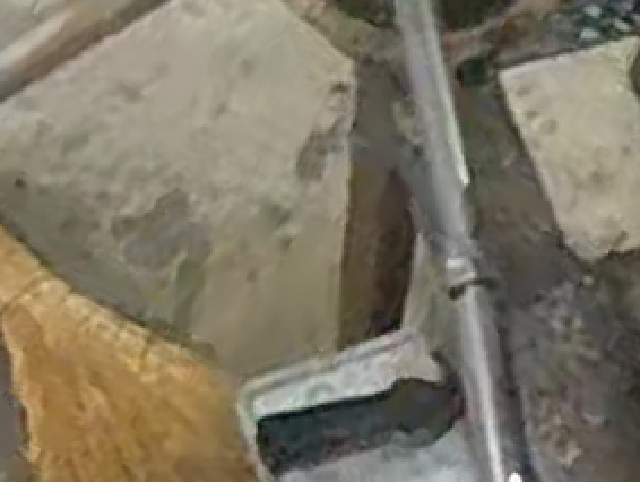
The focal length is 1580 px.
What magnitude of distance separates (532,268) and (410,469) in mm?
107

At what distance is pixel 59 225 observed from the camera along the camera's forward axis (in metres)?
1.529

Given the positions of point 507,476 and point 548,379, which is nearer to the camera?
point 507,476

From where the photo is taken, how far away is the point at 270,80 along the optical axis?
4.939 feet

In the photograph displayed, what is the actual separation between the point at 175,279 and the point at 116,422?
0.190 metres

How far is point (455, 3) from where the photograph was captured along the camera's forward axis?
732mm

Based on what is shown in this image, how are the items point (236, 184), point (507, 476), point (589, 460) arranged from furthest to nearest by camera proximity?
1. point (236, 184)
2. point (589, 460)
3. point (507, 476)

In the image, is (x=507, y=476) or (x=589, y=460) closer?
(x=507, y=476)

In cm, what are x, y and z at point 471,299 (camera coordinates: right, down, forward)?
(4.9, 1.9, 51.6)

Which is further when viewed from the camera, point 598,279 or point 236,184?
point 236,184

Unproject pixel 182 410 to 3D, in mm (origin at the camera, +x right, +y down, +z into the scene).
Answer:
(-120, 148, 1364)

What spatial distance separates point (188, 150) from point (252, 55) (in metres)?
0.110

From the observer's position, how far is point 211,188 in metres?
1.515

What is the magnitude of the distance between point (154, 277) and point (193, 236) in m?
0.054

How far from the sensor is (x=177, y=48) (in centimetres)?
151.9

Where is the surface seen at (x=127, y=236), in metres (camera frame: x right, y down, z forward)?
(-0.187, -0.004, 1.525)

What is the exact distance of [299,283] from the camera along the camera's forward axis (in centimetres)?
146.6

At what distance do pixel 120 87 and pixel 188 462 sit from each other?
1.272 feet

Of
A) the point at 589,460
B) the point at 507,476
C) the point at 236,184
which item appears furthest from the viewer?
the point at 236,184

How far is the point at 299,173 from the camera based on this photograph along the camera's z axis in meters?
1.487

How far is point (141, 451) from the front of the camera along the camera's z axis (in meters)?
1.357

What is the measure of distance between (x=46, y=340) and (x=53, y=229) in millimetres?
172

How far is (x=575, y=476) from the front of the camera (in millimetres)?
667
